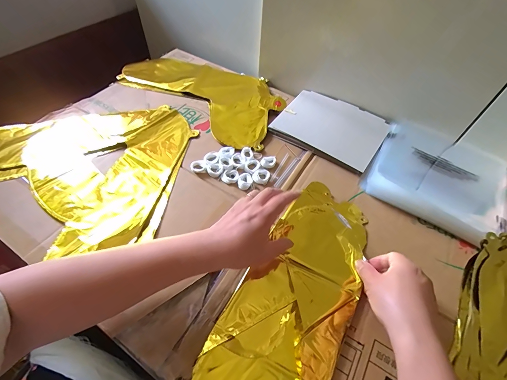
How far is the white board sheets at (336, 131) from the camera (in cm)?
55.3
